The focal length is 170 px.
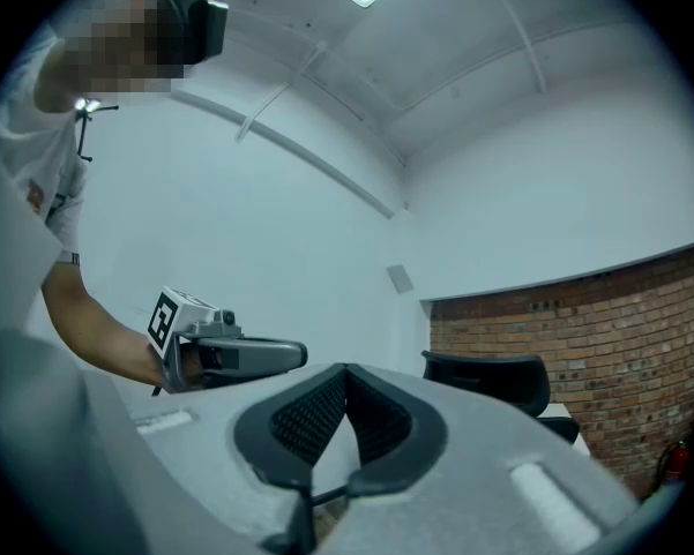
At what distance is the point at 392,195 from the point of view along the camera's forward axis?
1557 mm

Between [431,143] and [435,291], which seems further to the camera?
[431,143]

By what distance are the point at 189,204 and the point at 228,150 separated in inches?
15.83

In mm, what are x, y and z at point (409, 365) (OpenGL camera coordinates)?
(458, -648, -1173)

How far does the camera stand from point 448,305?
49.08 inches

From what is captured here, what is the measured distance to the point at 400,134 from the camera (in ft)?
5.380

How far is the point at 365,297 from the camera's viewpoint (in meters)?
1.188

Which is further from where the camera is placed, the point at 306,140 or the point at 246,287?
the point at 306,140

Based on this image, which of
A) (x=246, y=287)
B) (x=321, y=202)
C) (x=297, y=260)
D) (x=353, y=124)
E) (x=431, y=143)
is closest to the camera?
(x=246, y=287)

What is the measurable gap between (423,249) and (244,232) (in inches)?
52.18

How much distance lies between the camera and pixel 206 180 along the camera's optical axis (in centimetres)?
66.0

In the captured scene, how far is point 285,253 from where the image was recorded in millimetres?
885

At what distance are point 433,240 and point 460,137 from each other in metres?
1.228

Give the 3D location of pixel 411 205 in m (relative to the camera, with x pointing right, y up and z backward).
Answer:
(0.656, 0.726, -1.639)

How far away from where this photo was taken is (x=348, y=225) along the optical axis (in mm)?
1203

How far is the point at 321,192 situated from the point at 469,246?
112.3cm

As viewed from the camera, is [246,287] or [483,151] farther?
[483,151]

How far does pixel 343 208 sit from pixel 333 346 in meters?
0.929

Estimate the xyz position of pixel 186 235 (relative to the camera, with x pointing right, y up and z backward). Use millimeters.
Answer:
(-700, 179, -592)

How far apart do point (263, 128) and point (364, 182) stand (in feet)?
2.768

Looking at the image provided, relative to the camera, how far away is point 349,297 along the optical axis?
110.0cm

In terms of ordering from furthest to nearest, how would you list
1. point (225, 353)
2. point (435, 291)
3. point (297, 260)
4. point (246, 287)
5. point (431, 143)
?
point (431, 143)
point (435, 291)
point (297, 260)
point (246, 287)
point (225, 353)

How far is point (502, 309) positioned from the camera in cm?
92.5
